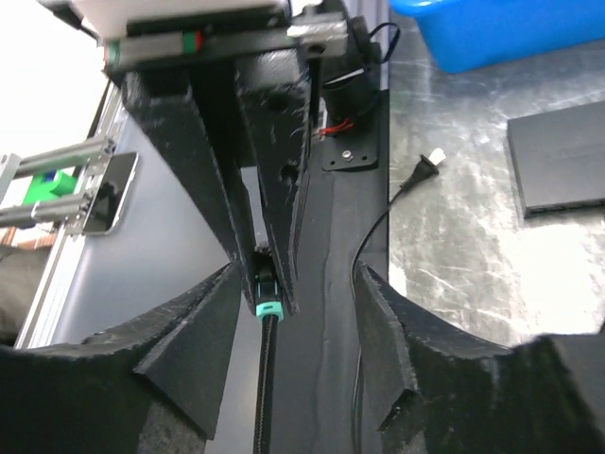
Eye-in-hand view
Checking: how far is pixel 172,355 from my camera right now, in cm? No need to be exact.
About 7 cm.
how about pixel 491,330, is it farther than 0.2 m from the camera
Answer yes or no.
Yes
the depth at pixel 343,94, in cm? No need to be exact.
Pixel 343,94 sits about 43 cm away.
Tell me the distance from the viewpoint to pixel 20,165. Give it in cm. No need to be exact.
It's 78 cm away.
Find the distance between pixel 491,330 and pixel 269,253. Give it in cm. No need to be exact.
It comes to 25 cm.
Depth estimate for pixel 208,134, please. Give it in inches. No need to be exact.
Somewhere near 5 in.
